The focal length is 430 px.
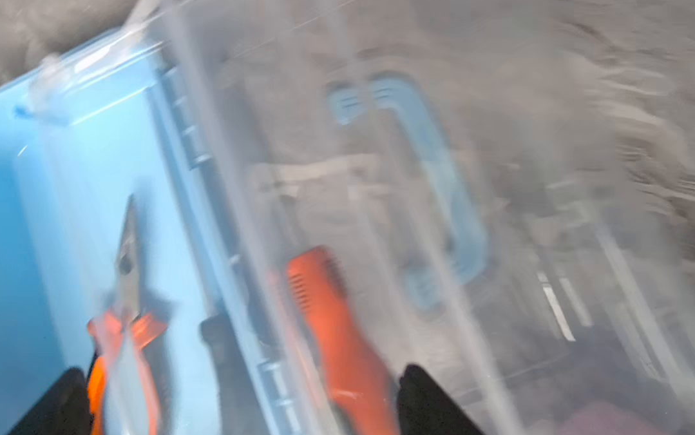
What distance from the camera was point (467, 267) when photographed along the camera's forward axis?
0.290 m

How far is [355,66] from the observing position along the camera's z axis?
0.285 metres

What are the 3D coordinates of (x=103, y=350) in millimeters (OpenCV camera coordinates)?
(-165, 85, 278)

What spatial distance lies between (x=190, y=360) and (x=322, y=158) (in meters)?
0.150

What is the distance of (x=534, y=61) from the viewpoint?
0.954 feet

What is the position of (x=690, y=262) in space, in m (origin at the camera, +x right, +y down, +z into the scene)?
(0.184, 0.019, 0.296)

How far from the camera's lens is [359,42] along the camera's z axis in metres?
0.285

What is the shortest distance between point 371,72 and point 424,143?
2.13 inches

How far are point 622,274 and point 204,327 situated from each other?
0.248 m

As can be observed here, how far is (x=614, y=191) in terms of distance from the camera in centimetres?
29.3

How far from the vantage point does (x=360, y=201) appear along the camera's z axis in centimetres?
28.6

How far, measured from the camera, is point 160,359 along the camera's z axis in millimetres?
280

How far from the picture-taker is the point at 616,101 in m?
0.294

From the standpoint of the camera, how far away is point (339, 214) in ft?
0.935

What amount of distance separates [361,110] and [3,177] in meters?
0.255

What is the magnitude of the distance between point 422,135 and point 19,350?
0.281 meters

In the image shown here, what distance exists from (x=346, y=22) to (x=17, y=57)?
24.9cm

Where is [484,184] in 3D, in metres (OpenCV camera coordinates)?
(0.080, -0.021, 0.290)
